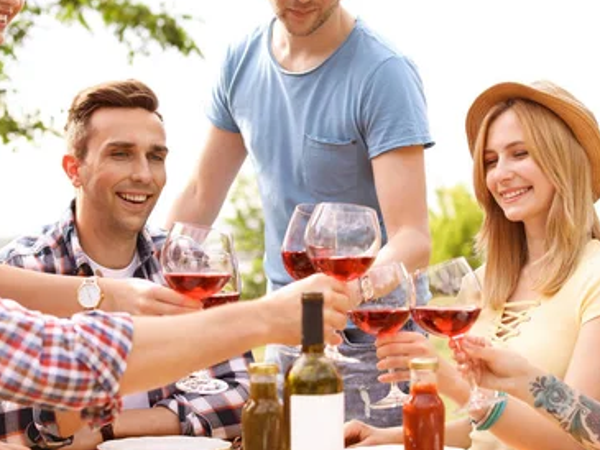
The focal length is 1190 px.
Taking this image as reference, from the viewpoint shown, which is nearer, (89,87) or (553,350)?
(553,350)

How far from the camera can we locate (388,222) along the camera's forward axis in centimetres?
376

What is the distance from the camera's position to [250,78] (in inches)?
165

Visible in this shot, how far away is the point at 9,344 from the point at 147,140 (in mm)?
2041

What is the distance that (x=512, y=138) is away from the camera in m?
3.33

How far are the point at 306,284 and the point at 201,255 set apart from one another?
19.9 inches

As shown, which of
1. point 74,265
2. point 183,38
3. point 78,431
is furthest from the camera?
point 183,38

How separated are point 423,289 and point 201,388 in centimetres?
92

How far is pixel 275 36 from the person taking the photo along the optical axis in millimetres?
4178

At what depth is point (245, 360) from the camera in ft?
11.5

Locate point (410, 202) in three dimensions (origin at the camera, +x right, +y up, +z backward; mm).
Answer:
(350, 71, -3770)

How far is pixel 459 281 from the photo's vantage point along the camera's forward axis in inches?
95.3

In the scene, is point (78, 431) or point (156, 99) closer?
point (78, 431)

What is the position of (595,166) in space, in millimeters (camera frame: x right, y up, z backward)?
(854, 169, -3405)

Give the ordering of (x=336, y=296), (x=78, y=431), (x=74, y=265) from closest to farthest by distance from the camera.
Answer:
1. (x=336, y=296)
2. (x=78, y=431)
3. (x=74, y=265)

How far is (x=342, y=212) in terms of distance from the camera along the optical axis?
2390 millimetres

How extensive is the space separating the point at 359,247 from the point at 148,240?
158 centimetres

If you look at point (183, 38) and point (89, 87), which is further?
point (183, 38)

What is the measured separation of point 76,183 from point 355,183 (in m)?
0.92

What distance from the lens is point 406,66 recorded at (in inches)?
155

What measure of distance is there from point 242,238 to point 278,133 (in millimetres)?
9447

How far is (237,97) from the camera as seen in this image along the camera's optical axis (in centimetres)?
423

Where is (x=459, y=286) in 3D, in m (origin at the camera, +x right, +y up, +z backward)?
(0.33, -0.13, -2.42)
